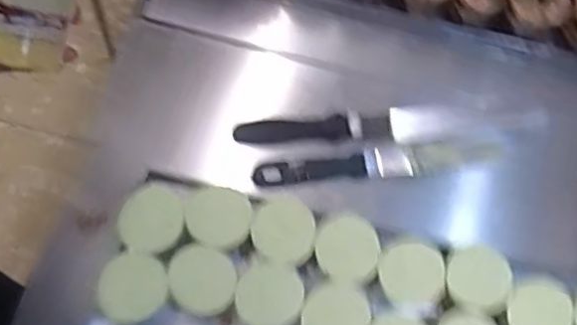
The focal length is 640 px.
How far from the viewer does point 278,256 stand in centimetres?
56.2

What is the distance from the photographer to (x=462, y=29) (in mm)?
693

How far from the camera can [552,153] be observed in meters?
0.642

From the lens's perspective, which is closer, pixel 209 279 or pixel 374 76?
pixel 209 279

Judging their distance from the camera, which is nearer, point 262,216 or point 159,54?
point 262,216

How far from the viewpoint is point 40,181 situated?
4.579 feet

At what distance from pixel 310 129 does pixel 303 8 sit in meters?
0.148

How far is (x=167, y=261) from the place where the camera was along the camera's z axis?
1.823ft

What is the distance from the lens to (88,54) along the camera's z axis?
1457 millimetres

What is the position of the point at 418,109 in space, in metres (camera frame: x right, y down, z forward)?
(0.136, -0.055, 0.671)

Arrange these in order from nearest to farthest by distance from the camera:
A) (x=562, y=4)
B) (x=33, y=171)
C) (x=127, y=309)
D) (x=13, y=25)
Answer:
1. (x=13, y=25)
2. (x=127, y=309)
3. (x=562, y=4)
4. (x=33, y=171)

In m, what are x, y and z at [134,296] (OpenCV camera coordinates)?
(-0.129, 0.113, 0.543)

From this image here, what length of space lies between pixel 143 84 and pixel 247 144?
0.126 metres

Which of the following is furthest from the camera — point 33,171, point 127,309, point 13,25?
point 33,171

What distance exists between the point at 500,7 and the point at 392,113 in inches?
6.17

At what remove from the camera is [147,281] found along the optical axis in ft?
1.799

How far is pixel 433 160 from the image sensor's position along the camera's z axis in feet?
2.138

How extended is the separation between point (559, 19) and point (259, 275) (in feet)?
1.319

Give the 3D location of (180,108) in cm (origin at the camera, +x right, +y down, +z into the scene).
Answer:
(-11.2, -5.6, 66.7)

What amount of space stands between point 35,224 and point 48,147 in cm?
17.5

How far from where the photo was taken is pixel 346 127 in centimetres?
65.3

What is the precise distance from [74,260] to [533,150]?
0.464 m

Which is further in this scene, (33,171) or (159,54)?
(33,171)
